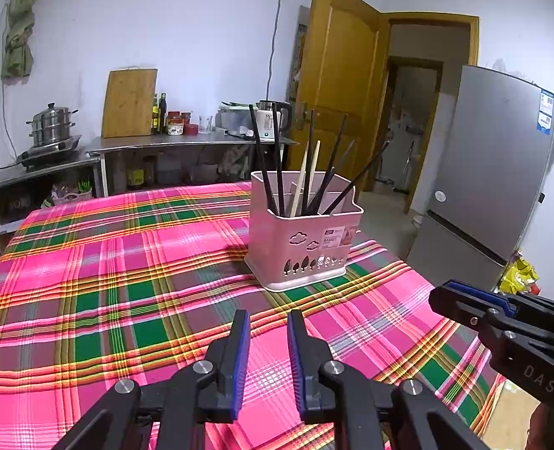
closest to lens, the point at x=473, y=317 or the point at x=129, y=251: The point at x=473, y=317.
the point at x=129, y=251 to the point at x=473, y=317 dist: 17 in.
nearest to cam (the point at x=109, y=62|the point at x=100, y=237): The point at x=100, y=237.
